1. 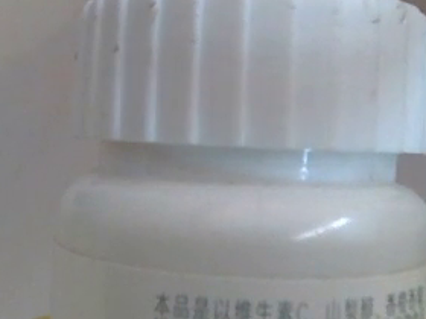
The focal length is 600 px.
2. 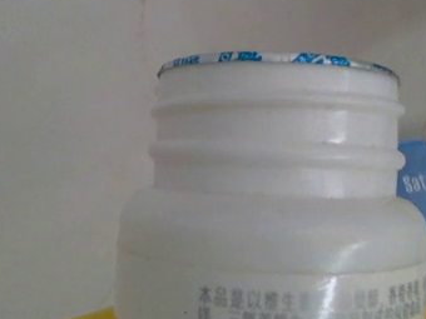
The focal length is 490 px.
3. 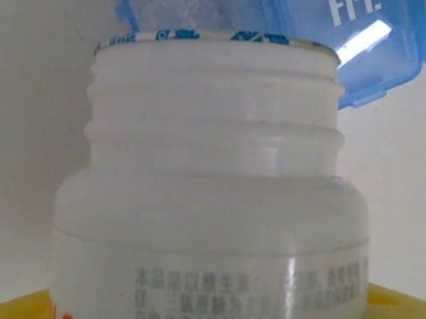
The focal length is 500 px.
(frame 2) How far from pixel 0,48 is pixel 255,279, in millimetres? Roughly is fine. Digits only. 186
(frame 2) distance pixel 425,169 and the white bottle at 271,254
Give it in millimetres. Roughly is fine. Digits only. 170
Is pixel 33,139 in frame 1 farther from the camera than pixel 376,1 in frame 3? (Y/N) Y
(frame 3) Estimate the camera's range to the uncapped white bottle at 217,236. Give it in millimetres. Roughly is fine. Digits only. 53
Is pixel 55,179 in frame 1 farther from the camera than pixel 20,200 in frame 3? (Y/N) Y
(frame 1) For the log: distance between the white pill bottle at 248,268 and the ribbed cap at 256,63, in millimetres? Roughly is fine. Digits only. 18
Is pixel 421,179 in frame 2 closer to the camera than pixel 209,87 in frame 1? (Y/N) N
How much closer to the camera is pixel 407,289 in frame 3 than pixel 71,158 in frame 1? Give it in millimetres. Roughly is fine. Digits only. 261
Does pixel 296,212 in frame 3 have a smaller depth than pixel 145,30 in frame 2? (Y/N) Y
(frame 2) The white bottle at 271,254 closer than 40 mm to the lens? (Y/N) N
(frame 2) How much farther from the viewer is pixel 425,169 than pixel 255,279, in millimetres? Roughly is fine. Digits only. 148
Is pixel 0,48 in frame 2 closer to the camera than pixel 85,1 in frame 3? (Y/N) N
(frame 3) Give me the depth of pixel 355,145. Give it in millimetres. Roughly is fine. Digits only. 132
